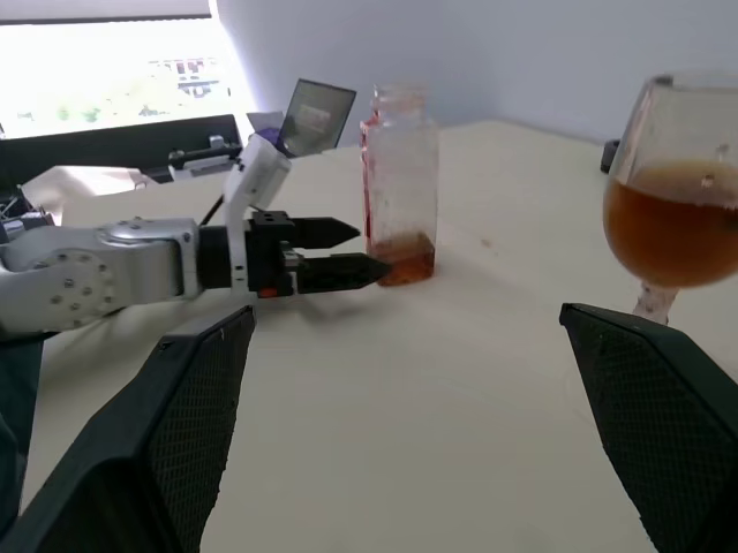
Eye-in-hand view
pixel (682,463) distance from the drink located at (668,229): 15.2 centimetres.
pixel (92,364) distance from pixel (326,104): 91.6 centimetres.
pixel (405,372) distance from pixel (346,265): 9.5 centimetres.
